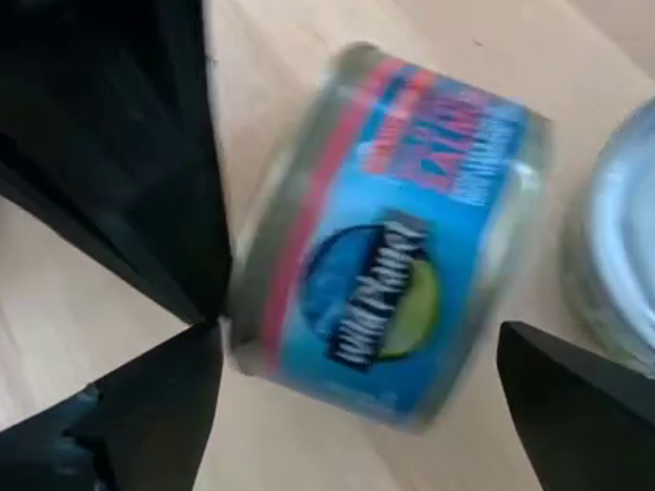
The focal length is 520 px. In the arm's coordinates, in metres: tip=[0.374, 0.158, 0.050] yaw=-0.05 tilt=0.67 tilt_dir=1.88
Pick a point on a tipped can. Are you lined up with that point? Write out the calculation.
Tipped can: at (385, 229)
Going straight down, the gripper lands at: (365, 340)
Error right in the picture ~ 0.008 m
Error up in the picture ~ 0.016 m
Picture right, in the arm's axes = (cos(yaw), sin(yaw)) = (cos(-0.05), sin(-0.05)) = (0.999, -0.050)
Picture up, in the arm's axes = (-sin(yaw), cos(yaw)) = (0.050, 0.999)
Move = error right * picture right + error up * picture up = 0.008 * (0.999, -0.050) + 0.016 * (0.050, 0.999) = (0.009, 0.016) m
Goal = tip + move = (0.374, 0.158) + (0.009, 0.016) = (0.383, 0.174) m
Distance to move = sqrt(0.009**2 + 0.016**2) = 0.018 m
Lined up (within 0.02 m)? 0.018 < 0.02, so yes
